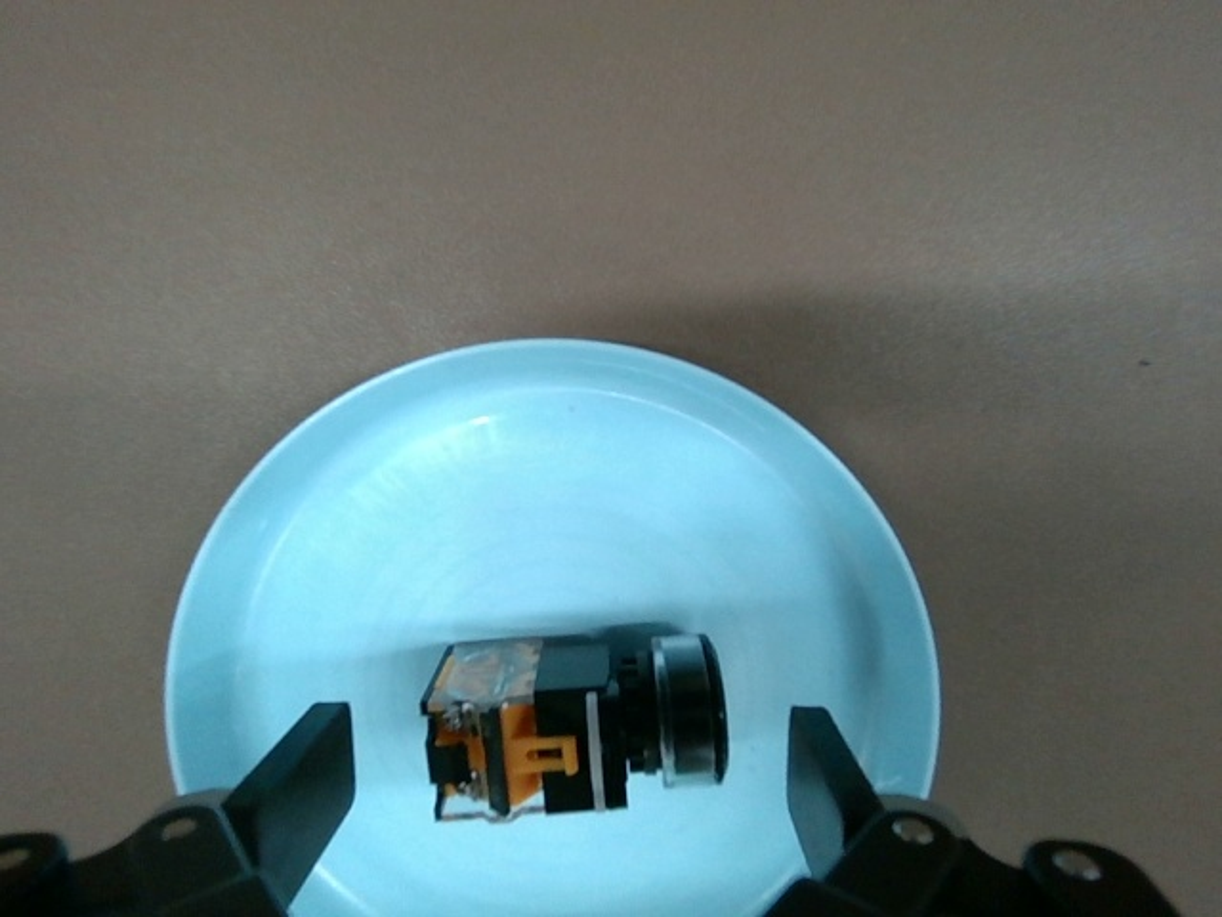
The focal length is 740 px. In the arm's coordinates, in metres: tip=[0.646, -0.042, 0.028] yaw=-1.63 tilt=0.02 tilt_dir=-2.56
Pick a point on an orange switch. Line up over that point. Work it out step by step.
Orange switch: pixel (566, 726)
Spot straight below the gripper: (570, 746)
Offset right in the picture ~ 0.000 m
Offset up in the picture ~ 0.007 m
Picture right, in the arm's axes = (cos(yaw), sin(yaw)) = (cos(-1.63), sin(-1.63)) = (-0.059, -0.998)
Picture up, in the arm's axes = (-sin(yaw), cos(yaw)) = (0.998, -0.059)
Move = offset right * picture right + offset up * picture up = 0.000 * (-0.059, -0.998) + 0.007 * (0.998, -0.059) = (0.007, 0.000) m
Target = tip + move = (0.646, -0.042) + (0.007, 0.000) = (0.653, -0.042) m
Length of the move = sqrt(0.007**2 + 0.000**2) = 0.007 m
Lined up already (within 0.02 m)? 0.007 < 0.02, so yes
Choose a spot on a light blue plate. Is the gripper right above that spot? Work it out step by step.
Light blue plate: pixel (554, 480)
Spot straight below the gripper: (570, 746)
Offset right in the picture ~ -0.003 m
Offset up in the picture ~ 0.057 m
Picture right, in the arm's axes = (cos(yaw), sin(yaw)) = (cos(-1.63), sin(-1.63)) = (-0.059, -0.998)
Picture up, in the arm's axes = (-sin(yaw), cos(yaw)) = (0.998, -0.059)
Move = offset right * picture right + offset up * picture up = -0.003 * (-0.059, -0.998) + 0.057 * (0.998, -0.059) = (0.057, 0.000) m
Target = tip + move = (0.646, -0.042) + (0.057, 0.000) = (0.703, -0.042) m
Length of the move = sqrt(0.057**2 + 0.000**2) = 0.057 m
Lined up (within 0.02 m)? 0.057 >= 0.02, so no
